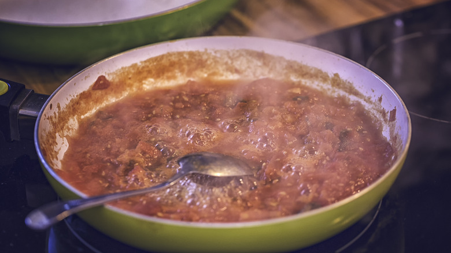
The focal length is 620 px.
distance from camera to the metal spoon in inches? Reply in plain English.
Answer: The camera is 18.7 inches from the metal spoon.
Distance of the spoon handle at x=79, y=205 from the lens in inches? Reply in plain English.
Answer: 15.5 inches.
